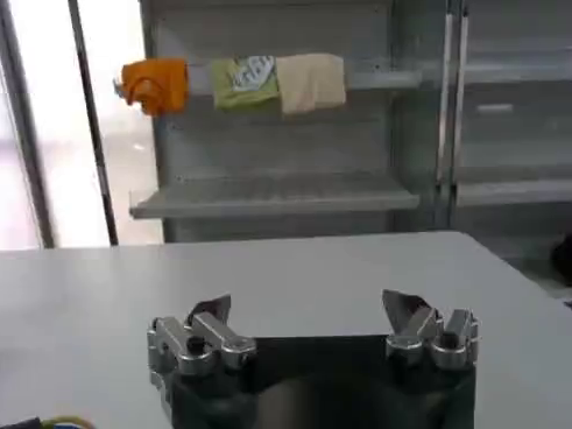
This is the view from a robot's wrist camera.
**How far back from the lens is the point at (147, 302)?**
0.442 meters

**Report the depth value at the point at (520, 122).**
1.506 meters

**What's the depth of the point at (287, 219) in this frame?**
1.535 meters

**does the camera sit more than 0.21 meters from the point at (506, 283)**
Yes

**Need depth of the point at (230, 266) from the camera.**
0.538 meters

